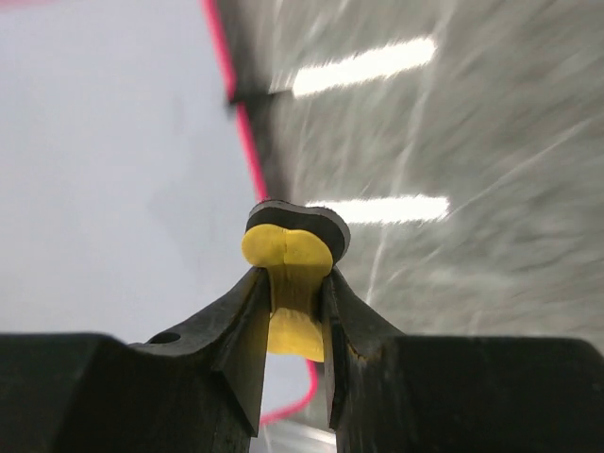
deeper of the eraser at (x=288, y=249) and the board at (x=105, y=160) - The board
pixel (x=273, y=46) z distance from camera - 24.9 cm
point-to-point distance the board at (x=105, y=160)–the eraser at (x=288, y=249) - 20.5 cm
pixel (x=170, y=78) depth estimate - 25.8 cm
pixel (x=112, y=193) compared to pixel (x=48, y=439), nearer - Pixel (x=48, y=439)
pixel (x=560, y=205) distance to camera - 20.3 cm
